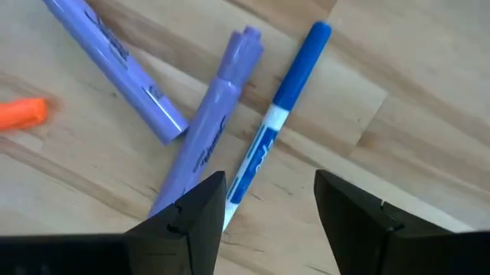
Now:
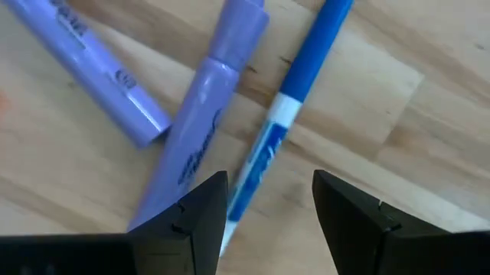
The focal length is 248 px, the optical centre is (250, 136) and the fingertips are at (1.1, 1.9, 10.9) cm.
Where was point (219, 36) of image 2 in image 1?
[226, 62]
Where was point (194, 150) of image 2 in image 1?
[205, 146]
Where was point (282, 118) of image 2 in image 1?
[274, 124]
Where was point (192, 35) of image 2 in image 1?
[207, 58]
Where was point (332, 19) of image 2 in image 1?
[314, 48]
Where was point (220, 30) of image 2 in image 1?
[227, 58]
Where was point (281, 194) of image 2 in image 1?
[273, 183]
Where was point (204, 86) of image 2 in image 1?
[215, 98]
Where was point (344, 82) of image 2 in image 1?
[323, 95]
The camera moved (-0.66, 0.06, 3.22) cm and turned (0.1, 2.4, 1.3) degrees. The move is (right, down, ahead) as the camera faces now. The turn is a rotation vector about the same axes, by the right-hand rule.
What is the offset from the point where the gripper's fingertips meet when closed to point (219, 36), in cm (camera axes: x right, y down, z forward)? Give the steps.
In image 1: (226, 62)
Lens distortion: small
Without the rotation = (226, 62) rotated by (-0.1, -2.4, -1.3) degrees = (214, 63)
Shift in y = 63 - 36 = 27 px
Pixels from centre = 63 - 136 = -73 px
Depth = (focal length * move down - pixels from centre * move ahead) / shift = (248 * 0.06 - (-73) * 3.22) / 27 = (14.88 - (-235.06)) / 27 = 249.94 / 27 = 9.3 cm
Right of the camera = (x - centre x) * depth / focal length = (219 - 250) * 9.3 / 248 = -1.2 cm
Down from the camera = (y - centre y) * depth / focal length = (36 - 136) * 9.3 / 248 = -3.8 cm
From the fingertips = (right, down, depth) - fingertips = (-1.2, -3.8, 9.3) - (1.1, 1.9, 10.9) = (-2.3, -5.7, -1.6) cm
Would closing now pinch that exact spot? no
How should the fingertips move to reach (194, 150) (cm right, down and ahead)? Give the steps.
In image 1: (205, 146)
Lens distortion: small
Without the rotation = (205, 146) rotated by (-0.1, -2.4, -1.3) degrees = (194, 148)
Shift in y = 148 - 150 = -2 px, too small to triangulate
Estimated depth ~ 10.3 cm
Right of the camera = (x - centre x) * depth / focal length = (194 - 250) * 10.3 / 248 = -2.3 cm
Down from the camera = (y - centre y) * depth / focal length = (150 - 136) * 10.3 / 248 = 0.6 cm
From the fingertips = (right, down, depth) - fingertips = (-2.3, 0.6, 10.3) - (1.1, 1.9, 10.9) = (-3.4, -1.3, -0.6) cm
Would closing now pinch that exact spot? maybe
